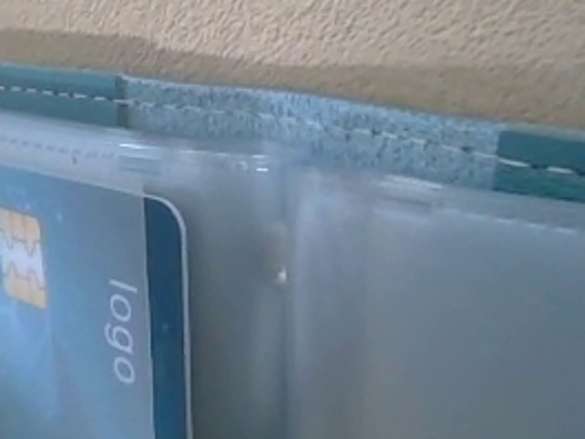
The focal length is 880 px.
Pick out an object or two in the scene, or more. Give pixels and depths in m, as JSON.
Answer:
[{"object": "dark blue plastic credit card", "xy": [47, 366], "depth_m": 0.104}]

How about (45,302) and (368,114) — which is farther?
(45,302)

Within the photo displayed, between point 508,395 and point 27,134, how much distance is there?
0.196ft

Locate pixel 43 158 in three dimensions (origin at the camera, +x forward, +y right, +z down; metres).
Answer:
(0.098, -0.029, -0.007)

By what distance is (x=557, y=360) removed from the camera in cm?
7.3

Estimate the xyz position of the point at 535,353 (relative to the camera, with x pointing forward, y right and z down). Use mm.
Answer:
(74, 20, 11)

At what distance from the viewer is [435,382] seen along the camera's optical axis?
80 millimetres

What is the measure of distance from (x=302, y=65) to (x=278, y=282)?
0.069ft

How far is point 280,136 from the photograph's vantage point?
3.33 inches

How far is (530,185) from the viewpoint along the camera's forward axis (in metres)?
0.072

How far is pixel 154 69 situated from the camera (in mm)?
96

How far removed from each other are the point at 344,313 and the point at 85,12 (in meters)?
0.048

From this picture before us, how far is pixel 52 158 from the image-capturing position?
9.7 centimetres

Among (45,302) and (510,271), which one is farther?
(45,302)

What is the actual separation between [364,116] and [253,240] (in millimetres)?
17

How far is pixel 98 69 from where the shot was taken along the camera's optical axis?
0.102 metres

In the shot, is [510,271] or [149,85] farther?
[149,85]

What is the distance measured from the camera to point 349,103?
8.1 cm
